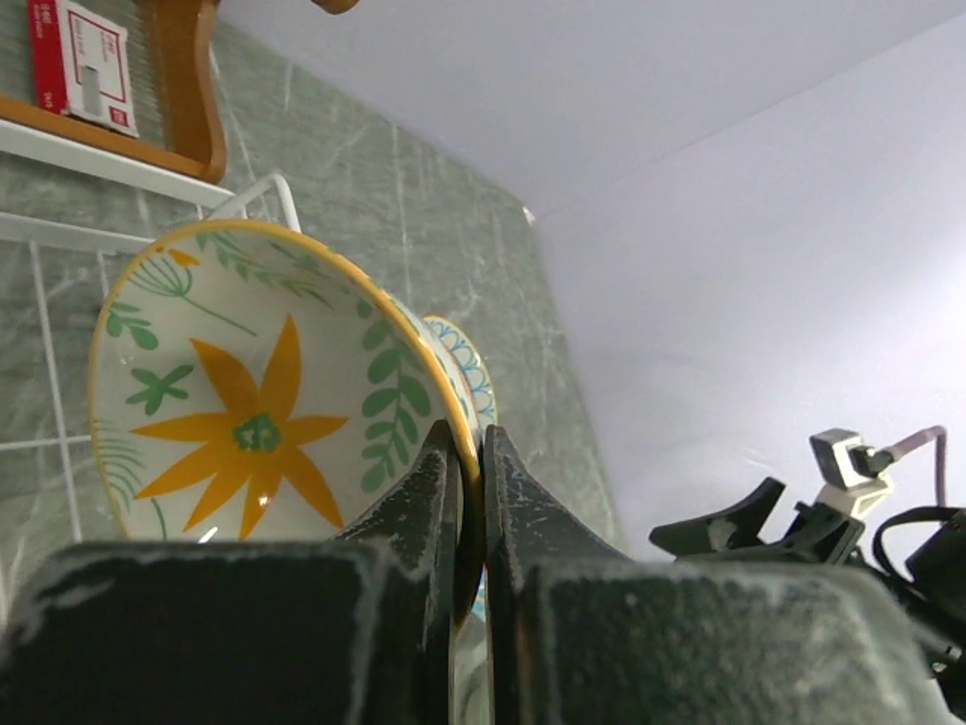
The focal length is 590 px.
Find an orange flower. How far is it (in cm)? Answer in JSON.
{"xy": [252, 438], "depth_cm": 18.1}
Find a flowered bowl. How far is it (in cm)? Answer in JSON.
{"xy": [266, 391], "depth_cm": 17.9}
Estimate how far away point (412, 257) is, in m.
0.589
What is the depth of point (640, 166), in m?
0.889
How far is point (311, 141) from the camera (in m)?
0.508
